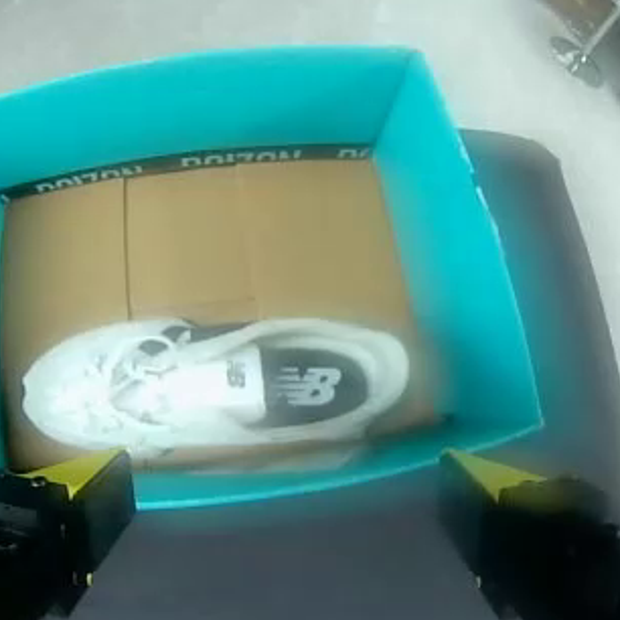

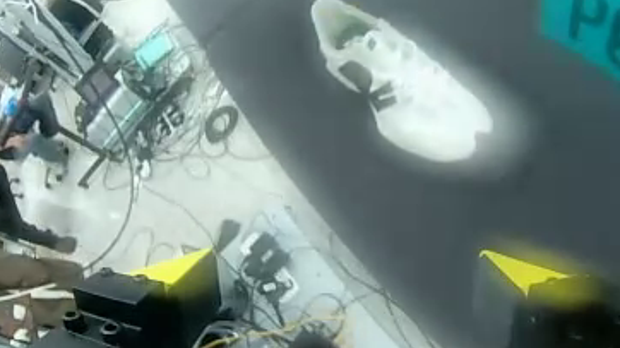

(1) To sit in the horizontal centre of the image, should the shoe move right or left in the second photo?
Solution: Left.
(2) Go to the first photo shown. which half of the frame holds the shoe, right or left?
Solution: Left.
